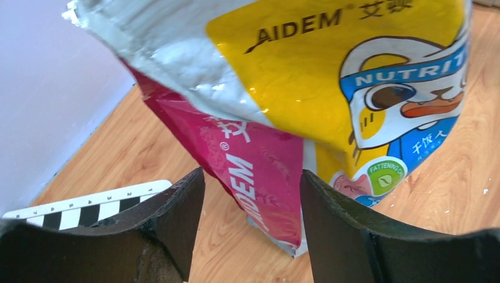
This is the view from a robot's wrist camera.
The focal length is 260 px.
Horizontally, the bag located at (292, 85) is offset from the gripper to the right.
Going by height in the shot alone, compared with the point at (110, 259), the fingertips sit higher.
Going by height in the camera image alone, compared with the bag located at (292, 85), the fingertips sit lower.
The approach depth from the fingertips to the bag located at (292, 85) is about 0.3 in.
